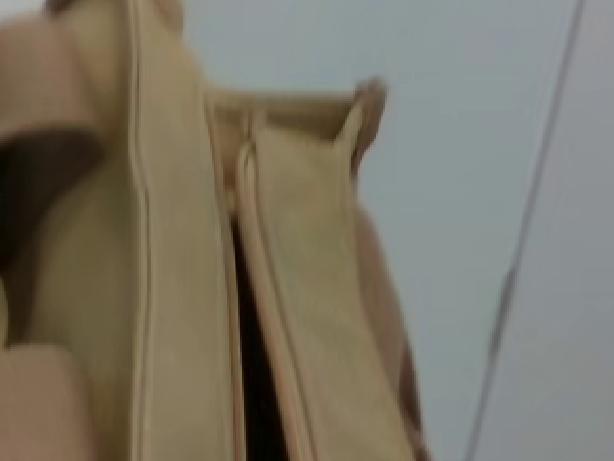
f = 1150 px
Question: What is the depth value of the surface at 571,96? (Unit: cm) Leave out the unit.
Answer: 62.6

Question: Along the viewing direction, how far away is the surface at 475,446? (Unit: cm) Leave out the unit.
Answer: 64.2

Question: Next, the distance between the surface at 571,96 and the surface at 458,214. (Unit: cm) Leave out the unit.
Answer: 9.5

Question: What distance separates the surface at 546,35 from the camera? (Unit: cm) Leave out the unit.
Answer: 64.3

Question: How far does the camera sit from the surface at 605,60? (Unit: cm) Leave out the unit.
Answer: 61.3

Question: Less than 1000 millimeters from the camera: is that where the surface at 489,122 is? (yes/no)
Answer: yes

